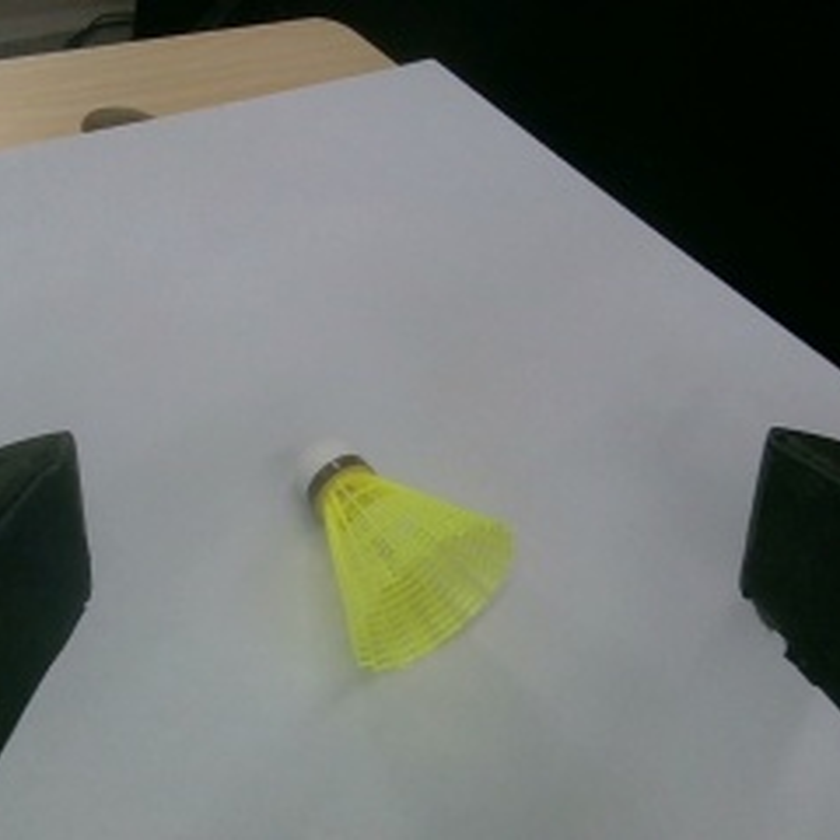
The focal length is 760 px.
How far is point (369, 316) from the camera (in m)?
0.368
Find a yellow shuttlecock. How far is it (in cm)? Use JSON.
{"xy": [418, 551], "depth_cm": 22.7}
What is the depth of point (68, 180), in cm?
36.4
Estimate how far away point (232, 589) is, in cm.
26.5
